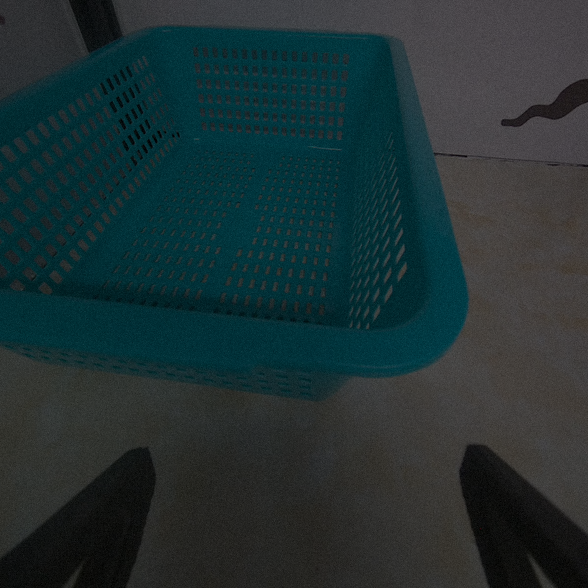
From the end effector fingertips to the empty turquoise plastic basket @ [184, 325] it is 5 cm.
